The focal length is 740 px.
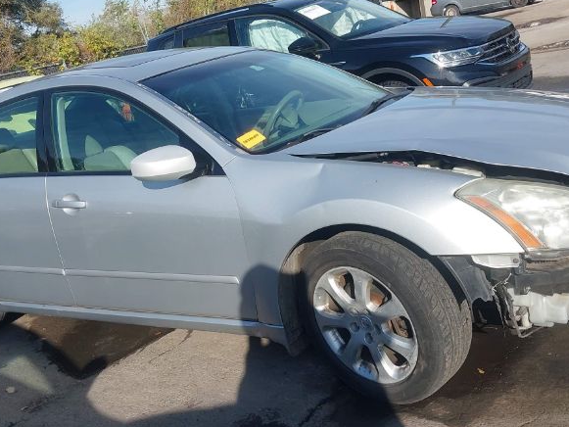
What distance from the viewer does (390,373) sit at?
11.0ft

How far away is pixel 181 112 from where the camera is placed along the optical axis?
12.5 feet

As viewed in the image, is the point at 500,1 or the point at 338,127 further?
the point at 500,1

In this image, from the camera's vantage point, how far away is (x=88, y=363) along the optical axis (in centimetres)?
446

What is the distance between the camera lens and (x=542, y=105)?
153 inches

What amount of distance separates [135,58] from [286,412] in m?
2.45

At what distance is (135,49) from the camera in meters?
18.9

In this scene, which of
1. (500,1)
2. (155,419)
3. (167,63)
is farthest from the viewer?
(500,1)

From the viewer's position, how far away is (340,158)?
3.43 meters

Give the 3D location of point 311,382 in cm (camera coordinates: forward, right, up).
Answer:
(375, 14, -85)

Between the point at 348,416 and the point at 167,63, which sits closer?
the point at 348,416

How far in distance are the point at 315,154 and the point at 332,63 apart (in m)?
4.47

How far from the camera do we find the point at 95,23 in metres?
23.7

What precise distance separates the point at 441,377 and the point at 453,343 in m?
0.16

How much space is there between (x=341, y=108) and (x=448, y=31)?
372cm

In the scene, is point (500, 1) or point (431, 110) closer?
point (431, 110)

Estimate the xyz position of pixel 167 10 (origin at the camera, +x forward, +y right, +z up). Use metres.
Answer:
(22.48, -3.61, 6.29)

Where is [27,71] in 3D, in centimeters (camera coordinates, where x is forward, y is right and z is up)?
(1817, -647, 357)

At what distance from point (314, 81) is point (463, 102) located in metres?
0.96

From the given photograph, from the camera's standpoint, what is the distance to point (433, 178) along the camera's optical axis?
10.3 ft

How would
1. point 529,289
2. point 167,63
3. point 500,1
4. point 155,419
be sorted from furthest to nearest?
point 500,1
point 167,63
point 155,419
point 529,289

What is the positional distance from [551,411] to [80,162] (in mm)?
2712

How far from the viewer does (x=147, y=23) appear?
77.5 ft
